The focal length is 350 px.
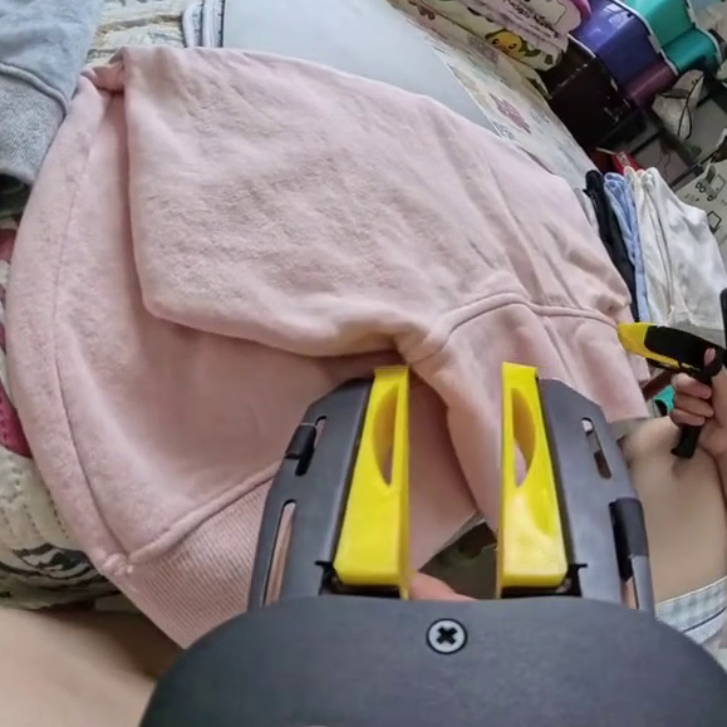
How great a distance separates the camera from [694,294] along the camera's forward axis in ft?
1.996

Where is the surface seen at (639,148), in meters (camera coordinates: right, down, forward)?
(2.419, -2.054, 2.217)

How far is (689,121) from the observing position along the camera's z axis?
153.6cm

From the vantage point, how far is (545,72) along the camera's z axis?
1683mm

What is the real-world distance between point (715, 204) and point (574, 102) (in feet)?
4.839

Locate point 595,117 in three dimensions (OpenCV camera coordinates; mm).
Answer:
(1709, -2002, 1974)

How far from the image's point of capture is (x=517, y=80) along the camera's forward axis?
144.5 cm

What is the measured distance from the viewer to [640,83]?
5.322ft

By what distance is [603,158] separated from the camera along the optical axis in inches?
83.95

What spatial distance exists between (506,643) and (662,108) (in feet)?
11.278

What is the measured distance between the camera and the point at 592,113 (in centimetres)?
194.8

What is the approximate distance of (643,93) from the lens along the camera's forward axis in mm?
1683

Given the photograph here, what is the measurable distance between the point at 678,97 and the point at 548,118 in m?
1.723

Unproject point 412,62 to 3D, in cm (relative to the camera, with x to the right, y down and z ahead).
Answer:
(6.4, -66.0, 61.0)

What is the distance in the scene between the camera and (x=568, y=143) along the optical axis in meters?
1.285

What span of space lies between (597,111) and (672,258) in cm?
236.5

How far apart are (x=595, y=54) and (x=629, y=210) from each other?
6.771 ft
